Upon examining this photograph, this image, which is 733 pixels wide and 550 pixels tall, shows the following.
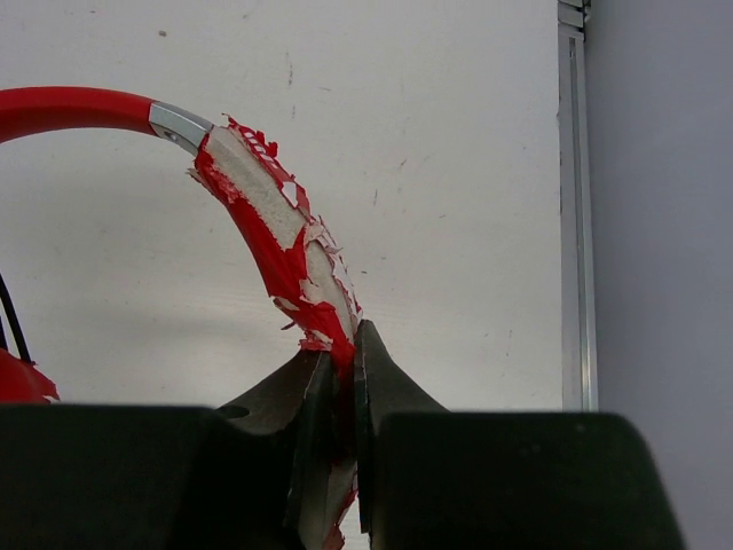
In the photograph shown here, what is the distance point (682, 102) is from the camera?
0.399 metres

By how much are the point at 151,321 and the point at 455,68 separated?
366 mm

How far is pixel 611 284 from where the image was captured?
444 mm

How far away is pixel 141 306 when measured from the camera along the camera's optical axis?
33.1cm

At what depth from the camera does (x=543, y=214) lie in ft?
1.419

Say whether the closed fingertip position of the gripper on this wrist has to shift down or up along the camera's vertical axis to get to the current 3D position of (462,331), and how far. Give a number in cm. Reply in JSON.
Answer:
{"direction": "down", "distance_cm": 2.6}

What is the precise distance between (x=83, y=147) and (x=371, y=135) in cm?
23.5

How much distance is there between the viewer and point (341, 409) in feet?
0.374

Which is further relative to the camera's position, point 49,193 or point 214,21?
point 214,21

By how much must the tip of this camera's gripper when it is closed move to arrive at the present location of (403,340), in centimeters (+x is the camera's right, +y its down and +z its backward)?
(3.7, 3.2, -22.3)

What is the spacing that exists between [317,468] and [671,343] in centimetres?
39.1

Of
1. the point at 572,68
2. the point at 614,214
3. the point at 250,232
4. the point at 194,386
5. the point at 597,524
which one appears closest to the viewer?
the point at 597,524

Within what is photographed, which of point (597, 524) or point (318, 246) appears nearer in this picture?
point (597, 524)

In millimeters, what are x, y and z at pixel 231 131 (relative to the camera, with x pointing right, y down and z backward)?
(-33, -36, -108)

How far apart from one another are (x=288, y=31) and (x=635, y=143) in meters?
0.354

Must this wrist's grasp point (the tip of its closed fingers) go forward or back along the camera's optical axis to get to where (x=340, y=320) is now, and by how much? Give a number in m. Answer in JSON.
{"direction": "back", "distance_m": 0.036}

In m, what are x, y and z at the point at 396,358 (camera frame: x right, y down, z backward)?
(0.025, 0.062, -0.368)

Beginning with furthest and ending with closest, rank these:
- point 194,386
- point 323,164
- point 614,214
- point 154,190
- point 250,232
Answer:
point 614,214, point 323,164, point 154,190, point 194,386, point 250,232

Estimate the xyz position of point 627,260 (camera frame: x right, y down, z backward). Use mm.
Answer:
(252, -20, -430)

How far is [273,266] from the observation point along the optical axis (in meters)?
0.110

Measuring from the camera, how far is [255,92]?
38.9cm

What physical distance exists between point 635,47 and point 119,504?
1.918 ft

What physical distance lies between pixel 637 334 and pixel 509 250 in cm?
14.0

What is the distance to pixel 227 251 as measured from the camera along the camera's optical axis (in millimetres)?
354

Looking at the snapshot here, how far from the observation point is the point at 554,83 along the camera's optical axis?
0.473m

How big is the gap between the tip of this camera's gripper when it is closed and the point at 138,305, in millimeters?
244

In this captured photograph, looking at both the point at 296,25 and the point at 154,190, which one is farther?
the point at 296,25
